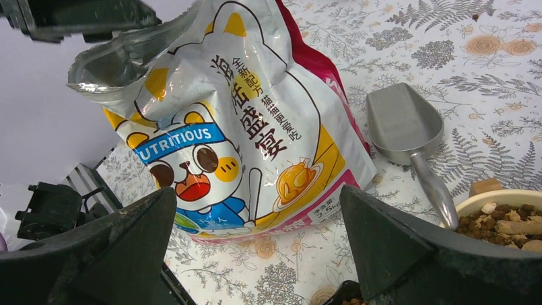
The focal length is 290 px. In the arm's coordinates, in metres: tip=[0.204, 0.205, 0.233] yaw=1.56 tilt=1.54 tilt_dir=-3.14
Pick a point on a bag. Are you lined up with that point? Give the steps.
Bag: pixel (219, 95)
Going straight down, the gripper lands at: (357, 290)
Offset right in the image ≈ -0.035 m
Offset up in the image ≈ 0.098 m
Image right, in the arm's axes = (cos(yaw), sin(yaw)) = (cos(1.56), sin(1.56)) = (0.011, 1.000)
Image up, in the arm's axes = (-sin(yaw), cos(yaw)) = (-1.000, 0.011)
Move = offset right · image right + offset up · image up = -0.035 · (0.011, 1.000) + 0.098 · (-1.000, 0.011) = (-0.098, -0.034) m
Goal = tip + move = (0.204, 0.205) + (-0.098, -0.034) = (0.106, 0.171) m
Distance to move = √((-0.098)² + (-0.034)²) = 0.104 m
Lined up (within 0.02 m)? 0.104 ≥ 0.02, so no
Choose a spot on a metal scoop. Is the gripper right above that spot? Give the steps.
Metal scoop: pixel (404, 119)
Going straight down, the gripper lands at: (357, 290)
Offset right in the image ≈ 0.105 m
Offset up in the image ≈ 0.192 m
Image right, in the arm's axes = (cos(yaw), sin(yaw)) = (cos(1.56), sin(1.56)) = (0.011, 1.000)
Image up, in the arm's axes = (-sin(yaw), cos(yaw)) = (-1.000, 0.011)
Move = offset right · image right + offset up · image up = 0.105 · (0.011, 1.000) + 0.192 · (-1.000, 0.011) = (-0.191, 0.107) m
Goal = tip + move = (0.204, 0.205) + (-0.191, 0.107) = (0.013, 0.312) m
Distance to move = √((-0.191)² + 0.107²) = 0.219 m
Lined up (within 0.02 m)? 0.219 ≥ 0.02, so no
